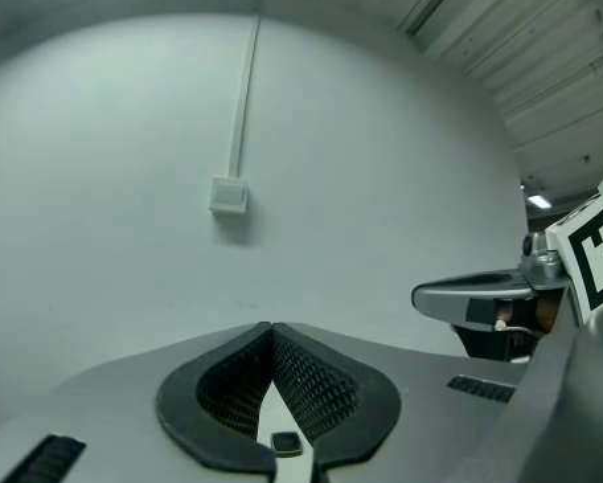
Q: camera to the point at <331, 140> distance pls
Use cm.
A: 57 cm
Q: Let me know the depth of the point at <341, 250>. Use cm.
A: 57 cm
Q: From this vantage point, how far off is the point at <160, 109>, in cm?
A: 42 cm
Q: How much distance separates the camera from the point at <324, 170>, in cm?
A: 56 cm
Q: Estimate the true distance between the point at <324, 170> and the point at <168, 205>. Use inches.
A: 17 in
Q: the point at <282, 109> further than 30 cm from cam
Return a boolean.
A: true
